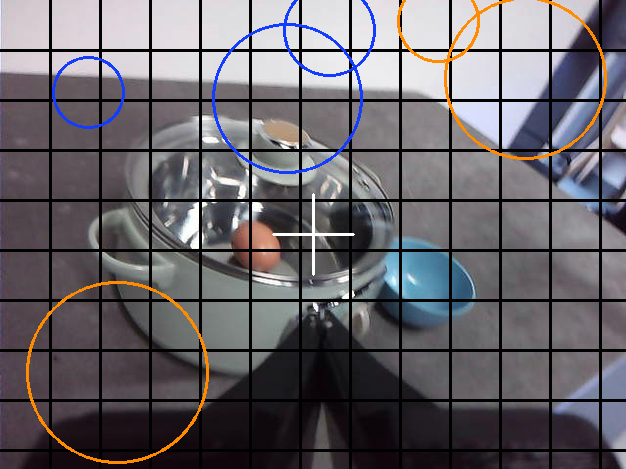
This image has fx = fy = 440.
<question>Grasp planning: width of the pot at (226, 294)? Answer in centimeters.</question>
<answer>Approximately 21.5 centimetres</answer>
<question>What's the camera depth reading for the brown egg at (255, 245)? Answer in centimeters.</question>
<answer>Approximately 41.3 centimetres</answer>
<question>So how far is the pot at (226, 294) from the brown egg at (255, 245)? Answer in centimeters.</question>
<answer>Approximately 10.4 centimetres</answer>
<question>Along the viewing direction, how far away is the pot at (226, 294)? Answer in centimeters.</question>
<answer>Approximately 31.4 centimetres</answer>
